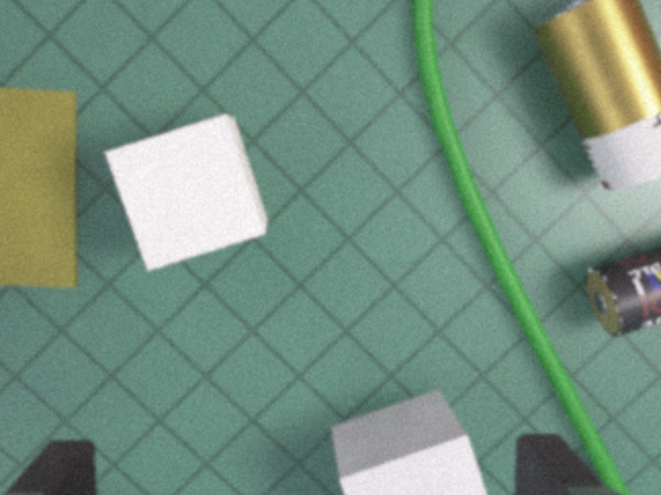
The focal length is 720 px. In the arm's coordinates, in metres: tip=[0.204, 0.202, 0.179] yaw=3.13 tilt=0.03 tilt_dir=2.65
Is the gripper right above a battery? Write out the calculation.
Battery: at (619, 86)
Going straight down, the gripper lands at: (294, 301)
Error right in the picture ≈ 0.102 m
Error up in the picture ≈ 0.075 m
Picture right, in the arm's axes = (cos(yaw), sin(yaw)) = (cos(3.13), sin(3.13)) = (-1.000, 0.012)
Picture up, in the arm's axes = (-sin(yaw), cos(yaw)) = (-0.012, -1.000)
Move = error right · picture right + error up · picture up = 0.102 · (-1.000, 0.012) + 0.075 · (-0.012, -1.000) = (-0.103, -0.074) m
New position = tip + move = (0.204, 0.202) + (-0.103, -0.074) = (0.101, 0.128) m
Distance to move = √((-0.103)² + (-0.074)²) = 0.127 m
Lined up (within 0.02 m)? 0.127 ≥ 0.02, so no
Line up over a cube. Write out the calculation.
Cube: at (189, 191)
Going straight down, the gripper lands at: (294, 301)
Error right in the picture ≈ -0.033 m
Error up in the picture ≈ 0.044 m
Picture right, in the arm's axes = (cos(yaw), sin(yaw)) = (cos(3.13), sin(3.13)) = (-1.000, 0.012)
Picture up, in the arm's axes = (-sin(yaw), cos(yaw)) = (-0.012, -1.000)
Move = error right · picture right + error up · picture up = -0.033 · (-1.000, 0.012) + 0.044 · (-0.012, -1.000) = (0.032, -0.044) m
New position = tip + move = (0.204, 0.202) + (0.032, -0.044) = (0.236, 0.158) m
Distance to move = √(0.032² + (-0.044)²) = 0.054 m
Already lined up (within 0.02 m)? 0.054 ≥ 0.02, so no
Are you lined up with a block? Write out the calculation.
Block: at (416, 487)
Going straight down, the gripper lands at: (294, 301)
Error right in the picture ≈ 0.038 m
Error up in the picture ≈ -0.053 m
Picture right, in the arm's axes = (cos(yaw), sin(yaw)) = (cos(3.13), sin(3.13)) = (-1.000, 0.012)
Picture up, in the arm's axes = (-sin(yaw), cos(yaw)) = (-0.012, -1.000)
Move = error right · picture right + error up · picture up = 0.038 · (-1.000, 0.012) + (-0.053) · (-0.012, -1.000) = (-0.037, 0.053) m
New position = tip + move = (0.204, 0.202) + (-0.037, 0.053) = (0.167, 0.255) m
Distance to move = √((-0.037)² + 0.053²) = 0.065 m
Lined up (within 0.02 m)? 0.065 ≥ 0.02, so no
